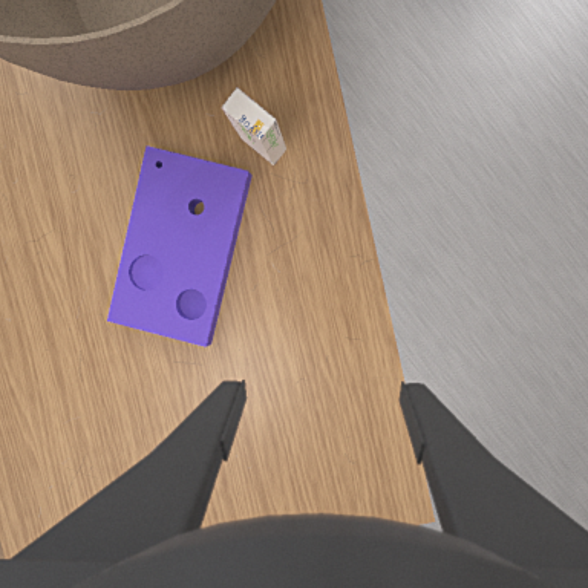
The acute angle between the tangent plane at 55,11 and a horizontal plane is 45°.
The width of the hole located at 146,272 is 28 millimeters.
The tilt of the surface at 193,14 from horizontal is 88°.
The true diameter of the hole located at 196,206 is 13 millimeters.
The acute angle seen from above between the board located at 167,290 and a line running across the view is 76°.
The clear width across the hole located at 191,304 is 25 millimeters.
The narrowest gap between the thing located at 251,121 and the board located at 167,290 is 17 millimeters.
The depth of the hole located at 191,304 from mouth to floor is 7 millimeters.
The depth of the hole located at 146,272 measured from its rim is 4 millimeters.
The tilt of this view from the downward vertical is 7°.
